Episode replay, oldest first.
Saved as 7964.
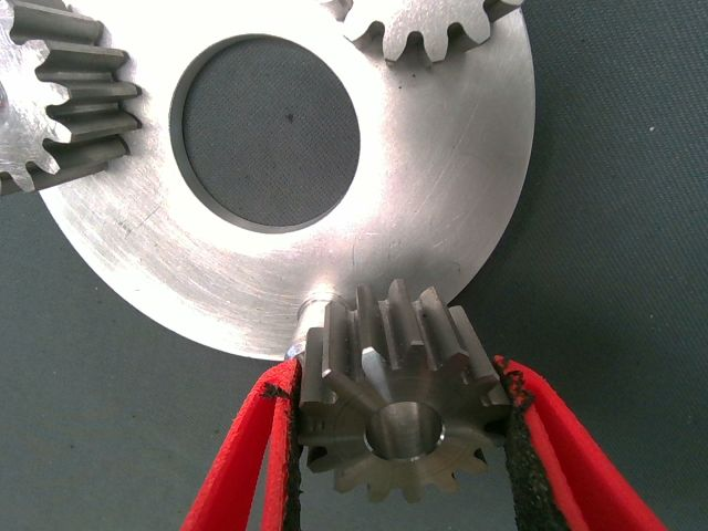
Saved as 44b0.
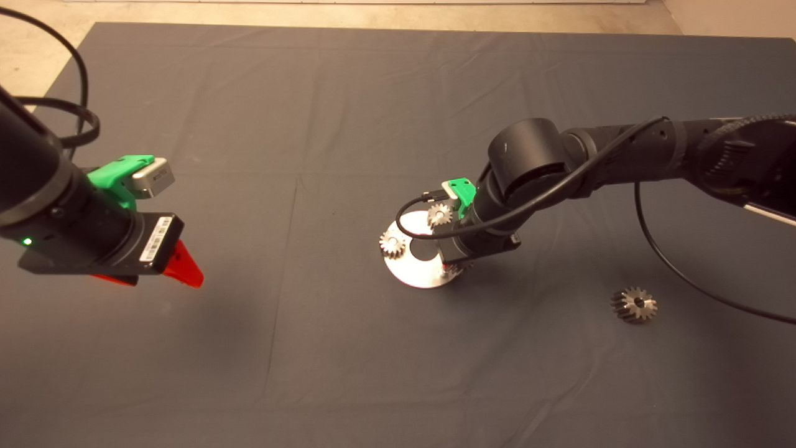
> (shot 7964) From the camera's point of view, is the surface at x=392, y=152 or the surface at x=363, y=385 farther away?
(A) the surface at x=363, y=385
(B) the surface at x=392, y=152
B
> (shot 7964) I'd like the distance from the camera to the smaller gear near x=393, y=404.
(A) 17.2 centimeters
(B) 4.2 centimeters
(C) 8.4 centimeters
C
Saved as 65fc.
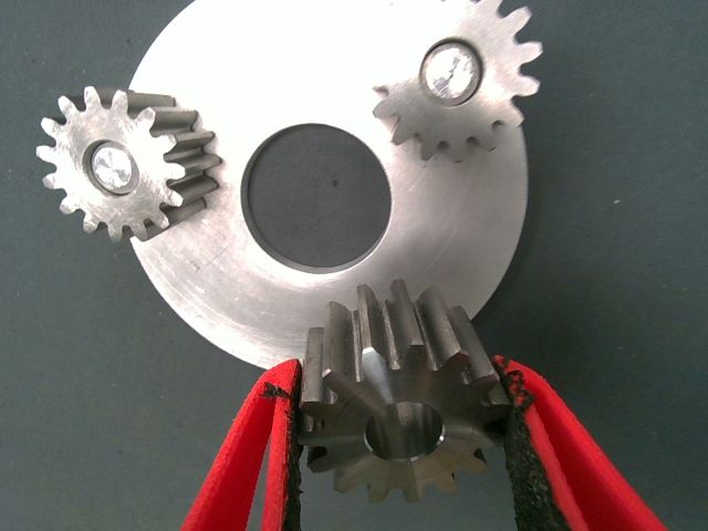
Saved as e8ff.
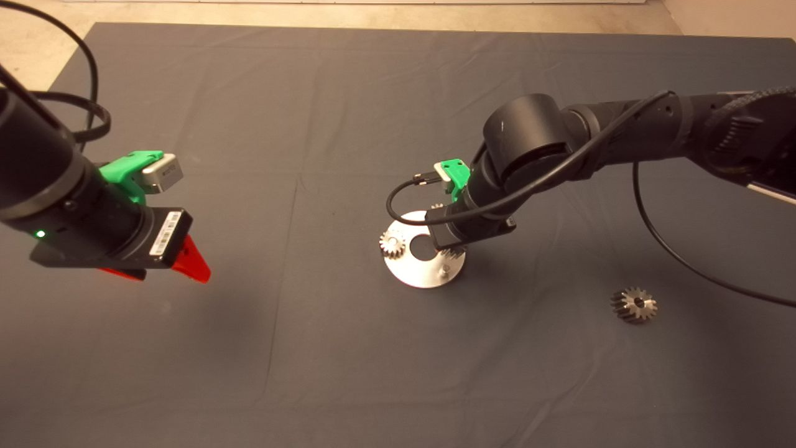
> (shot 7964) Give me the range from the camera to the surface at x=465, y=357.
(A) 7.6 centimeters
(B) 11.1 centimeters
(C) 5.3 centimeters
A
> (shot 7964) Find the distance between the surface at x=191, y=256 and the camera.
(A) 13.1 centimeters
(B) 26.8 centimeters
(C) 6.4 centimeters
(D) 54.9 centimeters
A
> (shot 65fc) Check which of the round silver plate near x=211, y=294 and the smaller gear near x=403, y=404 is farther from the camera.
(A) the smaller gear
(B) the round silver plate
B
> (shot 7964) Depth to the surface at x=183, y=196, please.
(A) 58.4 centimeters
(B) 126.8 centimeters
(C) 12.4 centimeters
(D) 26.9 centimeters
C
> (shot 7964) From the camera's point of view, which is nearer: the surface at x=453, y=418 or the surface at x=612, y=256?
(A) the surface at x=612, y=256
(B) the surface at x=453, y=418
B
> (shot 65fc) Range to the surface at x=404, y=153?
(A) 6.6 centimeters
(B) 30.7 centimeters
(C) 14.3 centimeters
C
